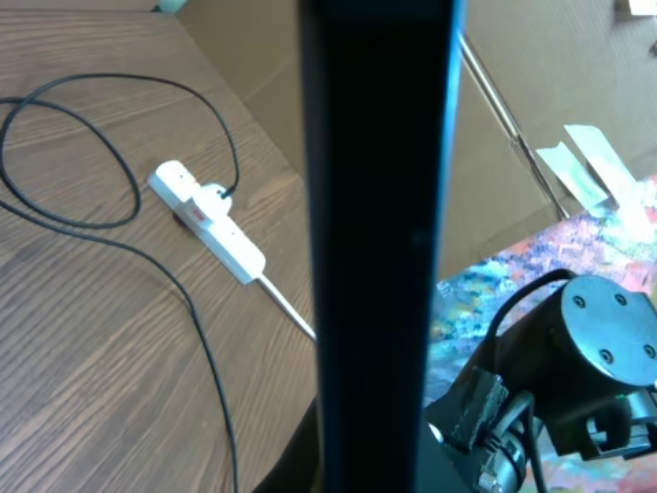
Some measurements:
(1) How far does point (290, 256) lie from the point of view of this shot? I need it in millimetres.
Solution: 817
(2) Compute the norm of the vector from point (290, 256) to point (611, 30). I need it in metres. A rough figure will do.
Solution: 0.71
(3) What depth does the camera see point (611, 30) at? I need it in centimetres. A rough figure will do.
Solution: 76
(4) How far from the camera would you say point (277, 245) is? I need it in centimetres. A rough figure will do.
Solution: 80
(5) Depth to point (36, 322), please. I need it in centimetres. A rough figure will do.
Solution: 43
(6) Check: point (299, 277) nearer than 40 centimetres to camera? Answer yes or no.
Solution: no
